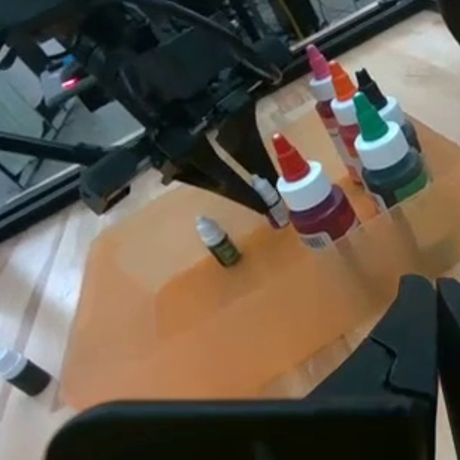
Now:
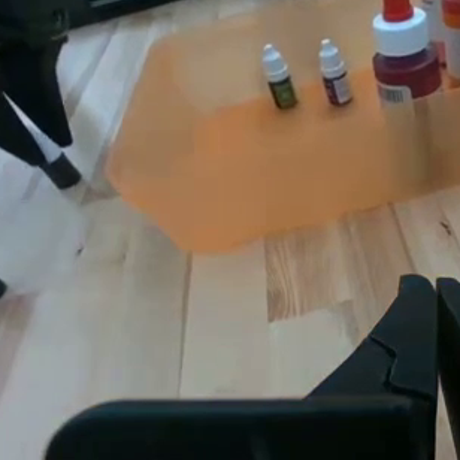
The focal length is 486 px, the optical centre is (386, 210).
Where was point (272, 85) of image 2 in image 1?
[212, 249]
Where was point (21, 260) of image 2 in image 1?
out of view
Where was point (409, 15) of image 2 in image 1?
[307, 171]
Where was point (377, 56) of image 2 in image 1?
[291, 212]
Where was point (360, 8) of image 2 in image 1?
hidden
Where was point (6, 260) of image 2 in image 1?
out of view
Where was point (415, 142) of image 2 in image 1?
[344, 277]
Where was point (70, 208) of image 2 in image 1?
[42, 419]
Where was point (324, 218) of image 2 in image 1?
[283, 366]
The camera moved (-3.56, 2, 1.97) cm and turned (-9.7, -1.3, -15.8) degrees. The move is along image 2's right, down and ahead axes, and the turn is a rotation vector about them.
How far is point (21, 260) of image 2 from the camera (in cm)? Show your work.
Match in image 1: out of view, so can't triangulate
Depth by eye ≈ 31.1 cm
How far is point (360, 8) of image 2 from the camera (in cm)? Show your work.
Match in image 1: hidden, so can't triangulate
Depth by eye ≈ 37.2 cm
